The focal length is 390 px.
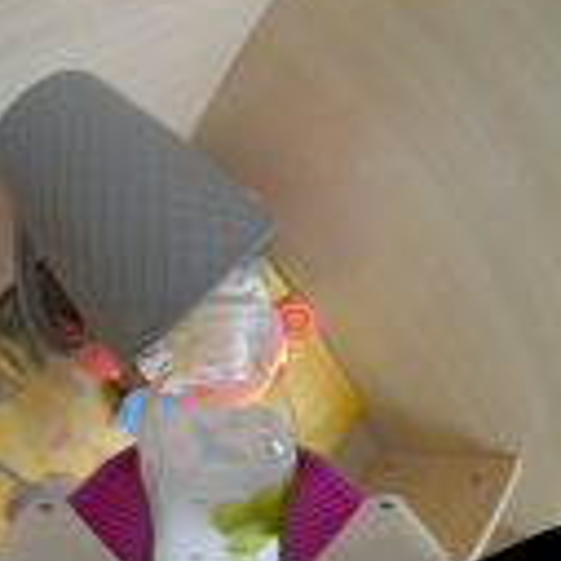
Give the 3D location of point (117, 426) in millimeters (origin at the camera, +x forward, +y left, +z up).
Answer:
(303, 141, -130)

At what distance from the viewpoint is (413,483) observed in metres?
0.451

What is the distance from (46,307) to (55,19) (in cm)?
24.7

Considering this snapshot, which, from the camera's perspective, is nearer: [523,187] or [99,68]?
[99,68]

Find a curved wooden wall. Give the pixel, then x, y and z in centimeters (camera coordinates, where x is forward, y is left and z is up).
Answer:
(488,152), at (20.4, -13.3, 7.8)

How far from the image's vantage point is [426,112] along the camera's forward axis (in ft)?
0.701

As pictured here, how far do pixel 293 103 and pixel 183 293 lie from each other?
0.690 ft

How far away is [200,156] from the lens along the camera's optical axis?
137mm

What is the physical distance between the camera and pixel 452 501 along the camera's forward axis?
1.230 ft

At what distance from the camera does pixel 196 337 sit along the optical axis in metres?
0.115

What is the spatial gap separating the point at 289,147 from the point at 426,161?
0.377ft

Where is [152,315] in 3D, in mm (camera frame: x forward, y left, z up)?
(115, 39, -11)

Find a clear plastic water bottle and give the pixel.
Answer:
(223, 461)

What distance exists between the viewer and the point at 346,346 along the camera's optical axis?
446 millimetres

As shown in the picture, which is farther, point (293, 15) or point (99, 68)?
point (293, 15)

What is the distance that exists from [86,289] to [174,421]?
0.055 metres

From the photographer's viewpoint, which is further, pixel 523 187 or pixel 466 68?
pixel 523 187

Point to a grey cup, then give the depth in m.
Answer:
(134, 205), 0.114 m

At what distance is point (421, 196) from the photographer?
0.259 m

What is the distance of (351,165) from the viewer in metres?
0.279
